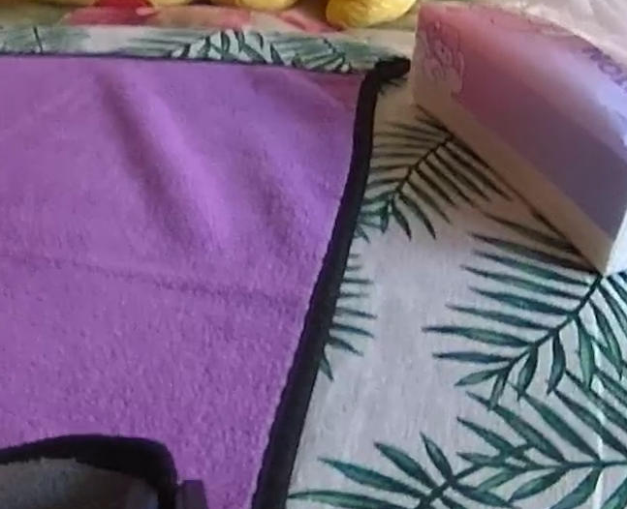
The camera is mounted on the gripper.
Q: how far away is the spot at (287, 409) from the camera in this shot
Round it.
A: ~22 centimetres
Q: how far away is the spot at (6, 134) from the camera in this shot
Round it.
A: ~34 centimetres
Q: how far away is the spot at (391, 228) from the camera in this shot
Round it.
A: ~29 centimetres
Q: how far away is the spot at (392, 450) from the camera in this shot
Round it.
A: ~21 centimetres
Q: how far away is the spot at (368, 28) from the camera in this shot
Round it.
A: ~53 centimetres
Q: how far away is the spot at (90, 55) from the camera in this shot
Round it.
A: ~42 centimetres
